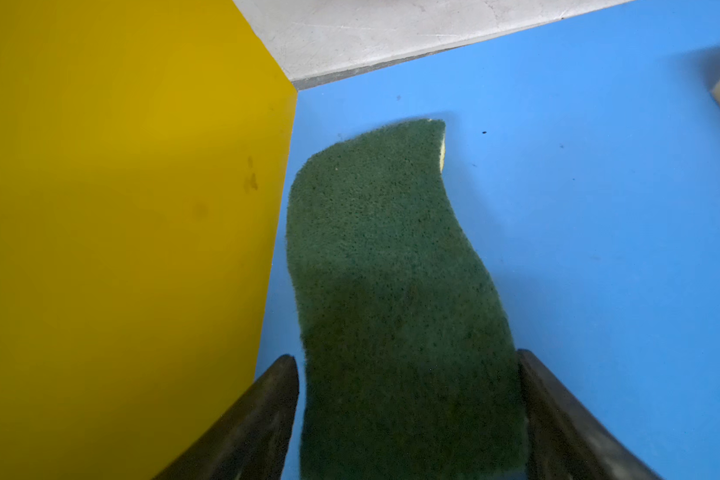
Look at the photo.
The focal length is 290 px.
Query: Before approaching the dark green wavy sponge, how far must I move horizontally and vertically to be lined up in mm? Roughly is fine. Use signs: + is right and down.
Result: -7, -36
Query: How far forward must the end effector still travel before its fingertips draw level with the dark green wavy sponge in mm? Roughly is fine.
Result: 43
